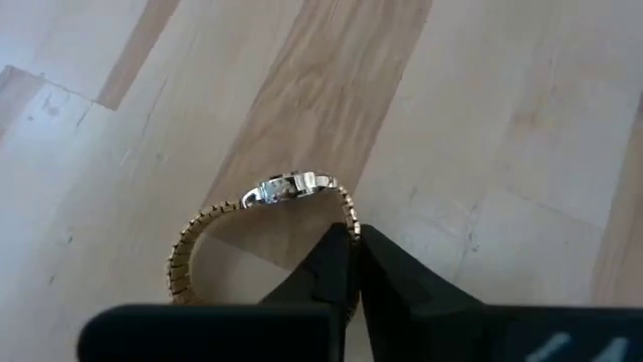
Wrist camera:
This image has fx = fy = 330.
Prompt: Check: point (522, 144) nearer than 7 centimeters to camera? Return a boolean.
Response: False

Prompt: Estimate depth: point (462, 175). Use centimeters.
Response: Approximately 10.9 centimeters.

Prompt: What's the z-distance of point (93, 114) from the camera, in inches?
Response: Approximately 4.3 inches.

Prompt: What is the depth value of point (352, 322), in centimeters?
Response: Approximately 10.1 centimeters.

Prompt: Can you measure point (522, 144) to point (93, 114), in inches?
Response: Approximately 5.8 inches.

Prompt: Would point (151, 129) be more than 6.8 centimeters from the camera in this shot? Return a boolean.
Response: True

